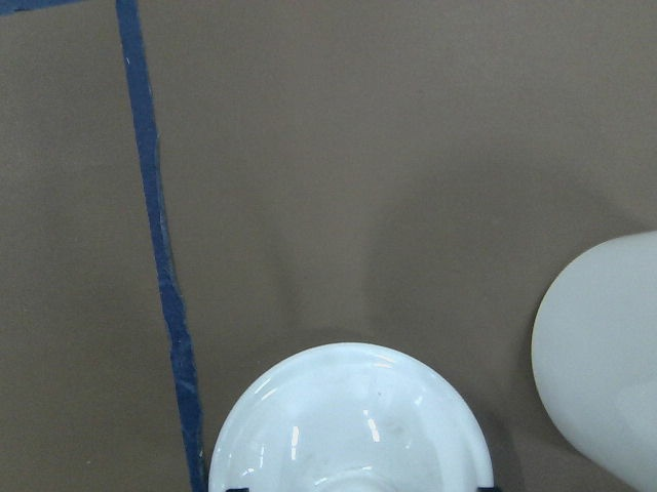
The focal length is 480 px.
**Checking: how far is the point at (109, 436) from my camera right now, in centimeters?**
19.6 centimeters

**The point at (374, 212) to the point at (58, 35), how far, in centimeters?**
16.0 centimeters

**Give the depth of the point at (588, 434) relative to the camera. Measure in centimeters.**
16.8 centimeters

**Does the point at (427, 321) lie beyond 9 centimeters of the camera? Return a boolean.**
true

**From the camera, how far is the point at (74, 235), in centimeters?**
20.3 centimeters

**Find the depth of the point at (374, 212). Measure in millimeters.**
203 millimeters

